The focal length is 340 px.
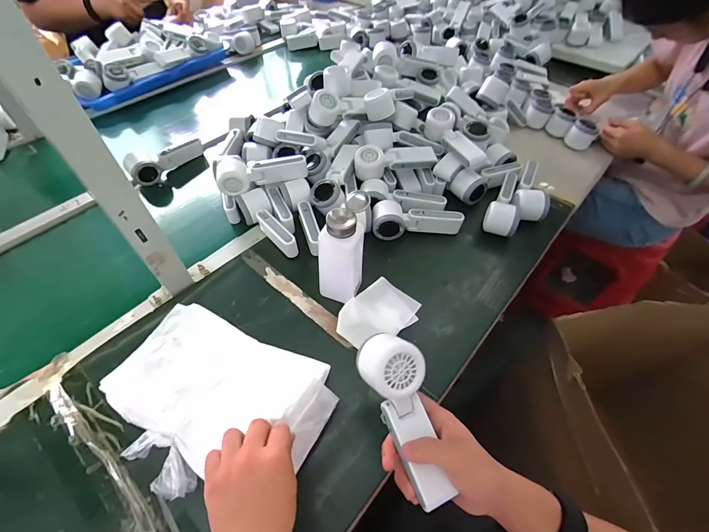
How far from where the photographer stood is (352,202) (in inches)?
18.09

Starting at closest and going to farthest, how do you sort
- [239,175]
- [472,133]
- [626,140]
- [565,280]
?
[239,175], [472,133], [626,140], [565,280]

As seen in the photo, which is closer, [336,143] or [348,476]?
[348,476]

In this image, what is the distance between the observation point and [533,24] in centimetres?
105.8

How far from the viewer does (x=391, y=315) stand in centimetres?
53.5

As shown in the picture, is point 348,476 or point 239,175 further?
point 239,175

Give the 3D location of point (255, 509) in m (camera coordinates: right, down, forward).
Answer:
(-0.085, 0.211, 0.296)

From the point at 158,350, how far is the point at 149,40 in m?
0.992

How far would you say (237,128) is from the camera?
78.9 cm

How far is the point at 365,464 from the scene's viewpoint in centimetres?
42.6

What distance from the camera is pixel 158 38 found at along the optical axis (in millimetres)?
999

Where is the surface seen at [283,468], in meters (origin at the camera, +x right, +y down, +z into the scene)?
(-0.066, 0.187, 0.315)

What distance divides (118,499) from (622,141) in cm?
114.3

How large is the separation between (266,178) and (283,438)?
469 millimetres

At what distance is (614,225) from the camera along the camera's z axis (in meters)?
0.906

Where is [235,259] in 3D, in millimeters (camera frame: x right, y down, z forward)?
(-211, -12, 604)

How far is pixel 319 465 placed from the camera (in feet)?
1.364

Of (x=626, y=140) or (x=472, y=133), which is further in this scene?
(x=626, y=140)

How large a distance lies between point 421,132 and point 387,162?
0.163 metres

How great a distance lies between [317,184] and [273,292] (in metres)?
0.224

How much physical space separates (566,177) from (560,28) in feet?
1.874

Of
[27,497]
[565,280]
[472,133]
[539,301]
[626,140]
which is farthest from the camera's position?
[565,280]

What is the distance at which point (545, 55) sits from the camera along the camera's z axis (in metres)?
1.020
